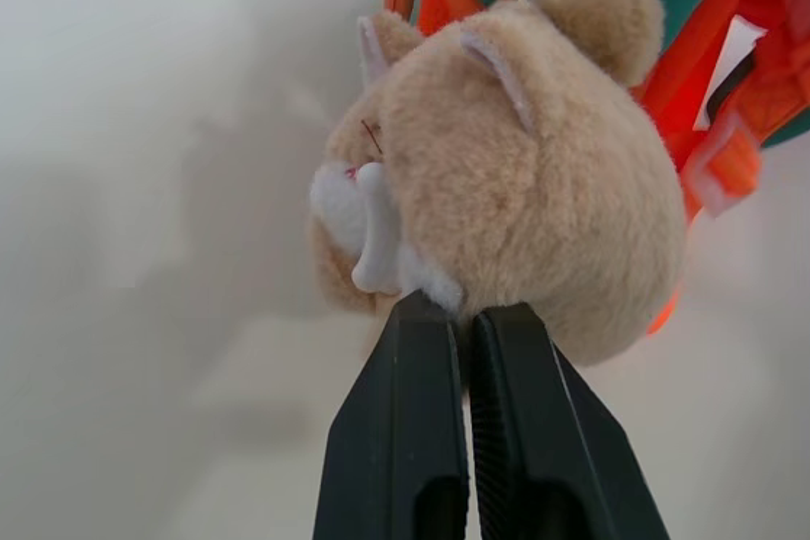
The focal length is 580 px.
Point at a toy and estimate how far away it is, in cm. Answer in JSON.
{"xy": [530, 192], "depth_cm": 8.6}
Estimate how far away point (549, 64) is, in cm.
9.1
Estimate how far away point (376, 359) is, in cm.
7.6
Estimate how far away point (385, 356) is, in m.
0.074
